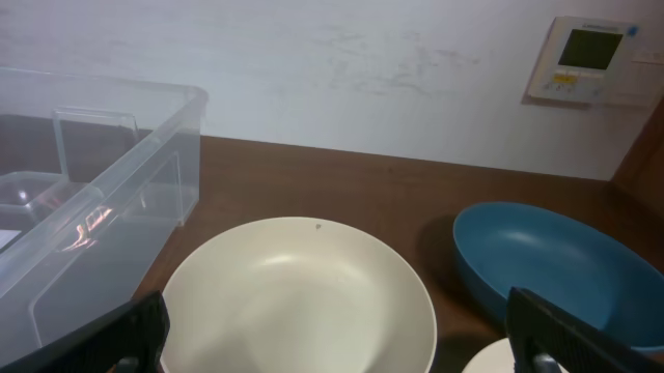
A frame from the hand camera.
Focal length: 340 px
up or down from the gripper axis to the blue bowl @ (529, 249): Down.
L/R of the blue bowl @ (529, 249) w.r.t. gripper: Right.
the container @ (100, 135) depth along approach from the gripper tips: 326 mm.
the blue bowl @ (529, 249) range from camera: 410 mm.
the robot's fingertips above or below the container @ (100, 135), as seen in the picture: Below.
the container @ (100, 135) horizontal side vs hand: Left.
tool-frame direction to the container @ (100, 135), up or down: Down.
